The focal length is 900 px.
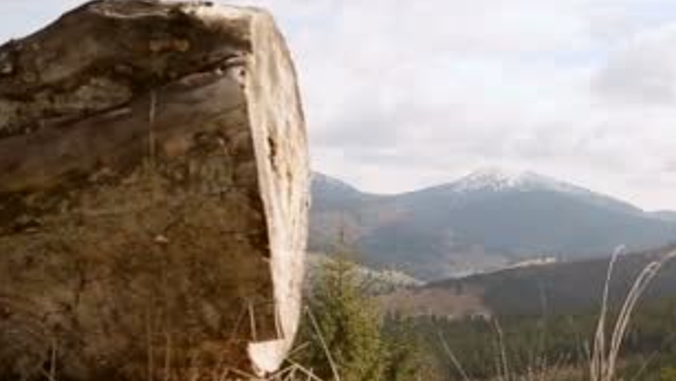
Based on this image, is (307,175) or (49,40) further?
(307,175)

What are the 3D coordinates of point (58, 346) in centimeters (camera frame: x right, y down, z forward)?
(-213, 119, 702)

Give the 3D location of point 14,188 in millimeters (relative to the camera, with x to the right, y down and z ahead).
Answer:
(-2421, -18, 6898)

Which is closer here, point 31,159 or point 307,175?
point 31,159

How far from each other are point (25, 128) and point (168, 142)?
134cm

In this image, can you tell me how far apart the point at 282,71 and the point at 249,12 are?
0.88 m

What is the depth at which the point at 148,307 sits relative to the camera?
6886 millimetres

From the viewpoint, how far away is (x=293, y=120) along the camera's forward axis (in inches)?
323

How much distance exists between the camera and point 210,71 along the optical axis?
22.4 feet

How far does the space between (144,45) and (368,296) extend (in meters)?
29.6

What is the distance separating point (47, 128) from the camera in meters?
7.10

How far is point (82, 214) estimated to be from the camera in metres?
6.81

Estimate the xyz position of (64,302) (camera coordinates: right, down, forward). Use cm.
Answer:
(-206, 85, 695)

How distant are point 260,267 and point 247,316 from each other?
41 centimetres

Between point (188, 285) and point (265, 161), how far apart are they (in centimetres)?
108

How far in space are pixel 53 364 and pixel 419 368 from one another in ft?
112

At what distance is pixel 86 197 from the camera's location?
22.3 feet

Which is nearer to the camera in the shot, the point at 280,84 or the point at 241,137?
the point at 241,137

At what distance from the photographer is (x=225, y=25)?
696 centimetres

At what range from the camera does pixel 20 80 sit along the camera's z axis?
23.7 feet

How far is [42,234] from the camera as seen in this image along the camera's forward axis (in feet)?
22.5
